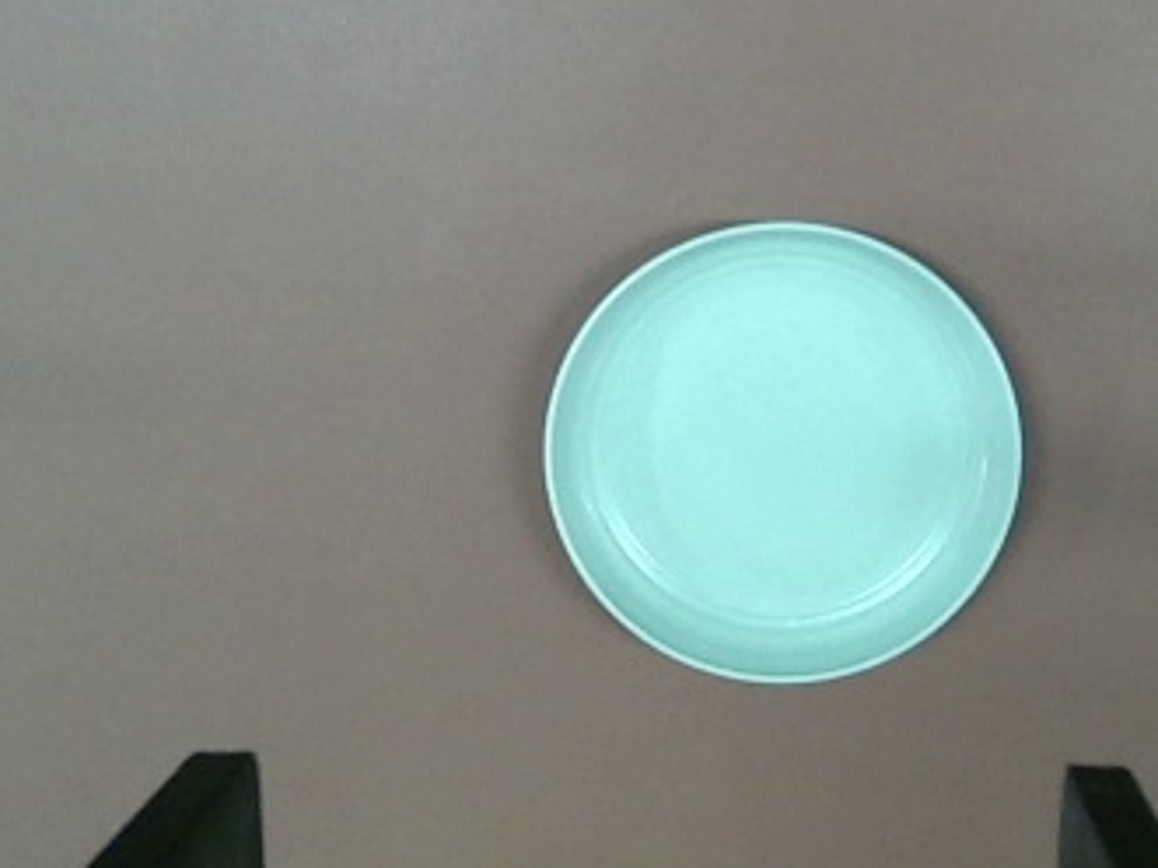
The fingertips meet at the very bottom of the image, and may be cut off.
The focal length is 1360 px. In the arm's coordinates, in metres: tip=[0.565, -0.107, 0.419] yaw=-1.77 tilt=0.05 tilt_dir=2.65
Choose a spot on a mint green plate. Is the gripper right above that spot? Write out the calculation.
Mint green plate: at (781, 428)
Spot straight below the gripper: (741, 329)
Offset right in the image ~ 0.017 m
Offset up in the image ~ -0.043 m
Image right, in the arm's axes = (cos(yaw), sin(yaw)) = (cos(-1.77), sin(-1.77)) = (-0.198, -0.980)
Image up, in the arm's axes = (-sin(yaw), cos(yaw)) = (0.980, -0.198)
Move = offset right * image right + offset up * image up = 0.017 * (-0.198, -0.980) + (-0.043) * (0.980, -0.198) = (-0.046, -0.008) m
Target = tip + move = (0.565, -0.107) + (-0.046, -0.008) = (0.519, -0.115) m
Distance to move = sqrt((-0.046)**2 + (-0.008)**2) = 0.047 m
Lined up (within 0.02 m)? 0.047 >= 0.02, so no
